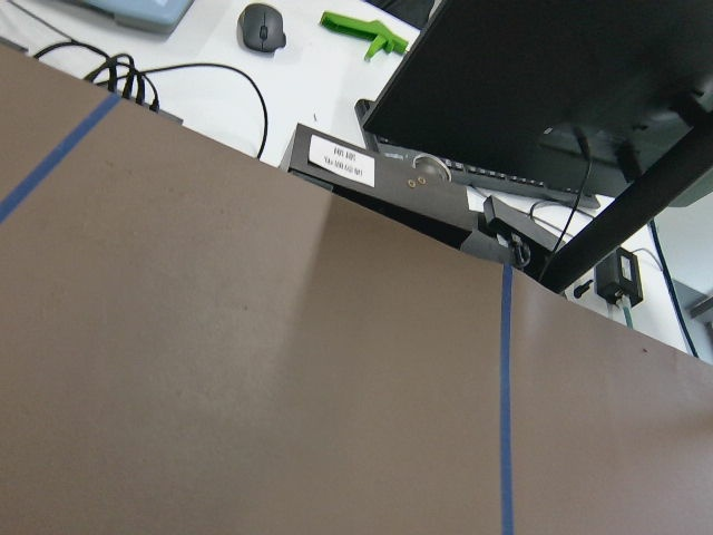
**Question:** Range to the spot at pixel <274, 402> in centimetres?
**Answer:** Around 34.2 cm.

**Question:** What distance is the spot at pixel <396, 49> from the camera at in centimetres?
**Answer:** Around 93.2 cm.

**Question:** What distance is the spot at pixel <397, 232> from the camera at in centimetres?
**Answer:** Around 49.2 cm.

**Question:** Which is closest to the camera between the spot at pixel <59, 162> and the spot at pixel <362, 509>?
**Answer:** The spot at pixel <362, 509>.

